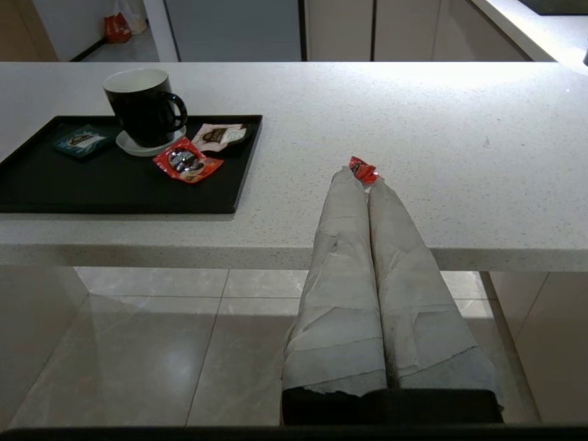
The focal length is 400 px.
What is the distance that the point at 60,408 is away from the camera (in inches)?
48.65

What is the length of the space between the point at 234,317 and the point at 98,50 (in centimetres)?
362.5

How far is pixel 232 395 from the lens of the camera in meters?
1.219

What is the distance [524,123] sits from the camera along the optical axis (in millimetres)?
644

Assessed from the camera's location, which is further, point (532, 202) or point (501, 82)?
point (501, 82)

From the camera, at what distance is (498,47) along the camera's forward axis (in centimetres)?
129.6

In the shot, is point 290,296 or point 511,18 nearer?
point 511,18

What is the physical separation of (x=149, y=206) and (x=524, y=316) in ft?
3.706

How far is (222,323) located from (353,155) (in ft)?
3.242

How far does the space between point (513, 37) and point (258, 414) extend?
4.438 feet

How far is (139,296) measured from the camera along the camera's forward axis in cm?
151.4

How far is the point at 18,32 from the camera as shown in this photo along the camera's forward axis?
108.06 inches

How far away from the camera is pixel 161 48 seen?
6.845ft

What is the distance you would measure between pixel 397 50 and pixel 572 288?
5.089ft

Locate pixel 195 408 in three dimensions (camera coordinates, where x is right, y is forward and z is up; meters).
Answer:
(-0.288, 1.198, -0.556)

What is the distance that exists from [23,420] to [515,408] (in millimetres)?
1437

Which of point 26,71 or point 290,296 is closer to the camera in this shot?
point 26,71

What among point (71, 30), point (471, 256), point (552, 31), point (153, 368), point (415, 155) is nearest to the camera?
point (471, 256)

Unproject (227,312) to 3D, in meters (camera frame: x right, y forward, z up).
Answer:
(-0.231, 1.436, -0.325)

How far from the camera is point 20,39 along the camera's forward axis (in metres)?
2.770

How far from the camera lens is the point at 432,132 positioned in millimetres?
632

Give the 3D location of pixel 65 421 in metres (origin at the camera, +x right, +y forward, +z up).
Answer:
(-0.651, 1.191, -0.576)

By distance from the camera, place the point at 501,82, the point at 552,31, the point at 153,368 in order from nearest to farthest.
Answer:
the point at 501,82
the point at 552,31
the point at 153,368
